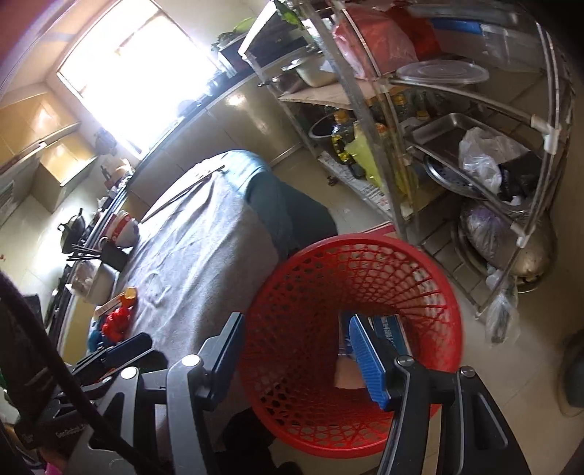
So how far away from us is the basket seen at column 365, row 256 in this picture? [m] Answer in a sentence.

The camera is separated from the basket seen at column 365, row 256 by 0.267 m.

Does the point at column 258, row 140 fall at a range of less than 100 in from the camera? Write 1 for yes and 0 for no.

1

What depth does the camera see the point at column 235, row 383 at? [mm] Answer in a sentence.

The point at column 235, row 383 is at a depth of 229 mm.

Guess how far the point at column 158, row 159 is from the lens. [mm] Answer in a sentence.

The range from the camera to the point at column 158, row 159 is 1331 mm.

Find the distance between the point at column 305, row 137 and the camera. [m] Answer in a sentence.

The estimated depth of the point at column 305, row 137 from the camera is 1.013 m.

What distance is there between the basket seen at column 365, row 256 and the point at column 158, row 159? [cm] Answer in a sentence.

In the real scene, the basket seen at column 365, row 256 and the point at column 158, row 159 are separated by 170.0 cm, point to point.

